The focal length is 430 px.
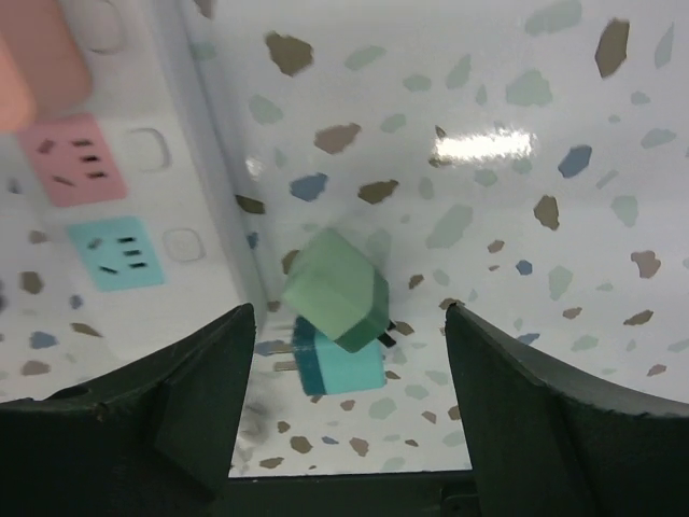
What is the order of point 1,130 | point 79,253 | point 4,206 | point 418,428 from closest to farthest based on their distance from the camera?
point 1,130
point 79,253
point 4,206
point 418,428

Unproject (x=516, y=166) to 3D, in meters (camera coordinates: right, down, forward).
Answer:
(0.074, -0.045, 0.192)

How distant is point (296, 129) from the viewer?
0.608 feet

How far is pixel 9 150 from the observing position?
0.531ft

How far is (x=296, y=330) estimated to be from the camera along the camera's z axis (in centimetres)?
22.2

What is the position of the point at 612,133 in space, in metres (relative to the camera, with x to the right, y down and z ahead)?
(0.113, -0.058, 0.183)

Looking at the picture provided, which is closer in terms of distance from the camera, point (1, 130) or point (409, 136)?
point (1, 130)

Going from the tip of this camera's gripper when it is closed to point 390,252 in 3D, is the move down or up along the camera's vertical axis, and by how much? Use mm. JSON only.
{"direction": "up", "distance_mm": 24}

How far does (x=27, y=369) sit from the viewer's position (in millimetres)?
263

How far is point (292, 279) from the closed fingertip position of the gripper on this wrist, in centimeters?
4.5

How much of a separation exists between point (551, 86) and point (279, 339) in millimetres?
186

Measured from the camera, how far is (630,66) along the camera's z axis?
0.557 feet

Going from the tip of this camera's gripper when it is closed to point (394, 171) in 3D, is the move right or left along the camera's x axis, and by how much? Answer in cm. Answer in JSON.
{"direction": "right", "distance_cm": 2.0}

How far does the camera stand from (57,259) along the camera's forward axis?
22.1 centimetres

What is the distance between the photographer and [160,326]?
20.4 cm

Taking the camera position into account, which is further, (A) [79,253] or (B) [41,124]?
(A) [79,253]

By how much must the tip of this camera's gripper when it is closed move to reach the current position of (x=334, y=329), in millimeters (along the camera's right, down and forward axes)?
(-7, 10, 38)

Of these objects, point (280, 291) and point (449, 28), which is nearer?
point (449, 28)

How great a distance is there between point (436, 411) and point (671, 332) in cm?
14.3

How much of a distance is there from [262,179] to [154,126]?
0.174 feet

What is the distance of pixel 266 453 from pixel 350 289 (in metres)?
0.181

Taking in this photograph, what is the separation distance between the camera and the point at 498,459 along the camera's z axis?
9.4 centimetres

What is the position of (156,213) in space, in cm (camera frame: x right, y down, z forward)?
(-8.1, -2.1, 17.4)

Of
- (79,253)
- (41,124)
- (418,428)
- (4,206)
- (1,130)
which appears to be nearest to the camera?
(1,130)

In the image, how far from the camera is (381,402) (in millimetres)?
270

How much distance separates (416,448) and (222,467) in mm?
208

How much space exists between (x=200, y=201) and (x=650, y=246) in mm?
215
